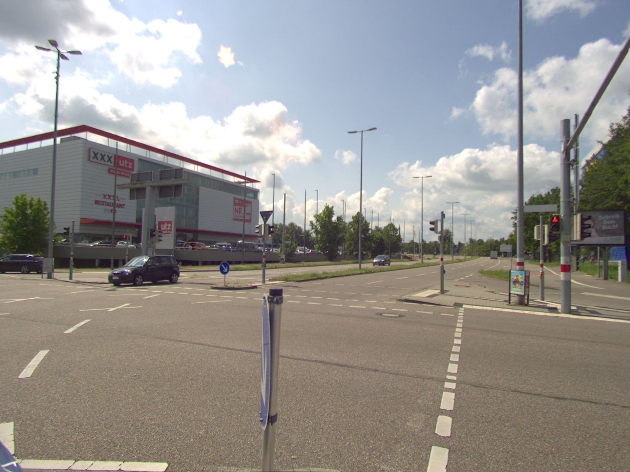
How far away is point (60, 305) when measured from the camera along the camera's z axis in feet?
35.4

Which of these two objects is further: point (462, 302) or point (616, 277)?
point (616, 277)

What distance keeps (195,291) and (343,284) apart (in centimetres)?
833

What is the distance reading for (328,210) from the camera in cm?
7333

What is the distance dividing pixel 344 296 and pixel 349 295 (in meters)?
0.37

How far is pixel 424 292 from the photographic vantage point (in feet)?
57.5

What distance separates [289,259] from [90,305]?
159ft

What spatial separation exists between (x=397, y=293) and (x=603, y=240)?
24.0 m

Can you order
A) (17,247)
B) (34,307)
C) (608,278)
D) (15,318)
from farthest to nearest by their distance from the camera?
(17,247) → (608,278) → (34,307) → (15,318)

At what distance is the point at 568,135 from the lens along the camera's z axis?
1341 centimetres

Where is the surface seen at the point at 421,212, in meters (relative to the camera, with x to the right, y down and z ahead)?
(14.78, -3.22, 55.86)

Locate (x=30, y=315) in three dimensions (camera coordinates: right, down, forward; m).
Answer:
(-6.57, 1.79, 8.67)

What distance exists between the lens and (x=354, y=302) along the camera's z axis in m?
13.6

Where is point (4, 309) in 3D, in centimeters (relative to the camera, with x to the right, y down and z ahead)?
(-791, 182, 952)

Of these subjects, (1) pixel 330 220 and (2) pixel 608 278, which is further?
(1) pixel 330 220

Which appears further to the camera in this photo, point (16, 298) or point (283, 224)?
point (283, 224)

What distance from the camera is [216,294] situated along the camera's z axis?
49.6 ft

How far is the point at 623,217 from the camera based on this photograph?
31.5 meters

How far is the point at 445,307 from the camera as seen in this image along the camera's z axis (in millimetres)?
12749

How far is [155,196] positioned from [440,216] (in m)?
16.8

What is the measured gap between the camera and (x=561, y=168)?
13489 mm

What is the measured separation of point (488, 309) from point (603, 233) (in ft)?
83.5

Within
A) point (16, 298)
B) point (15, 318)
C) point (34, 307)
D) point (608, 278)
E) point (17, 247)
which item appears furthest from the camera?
point (17, 247)
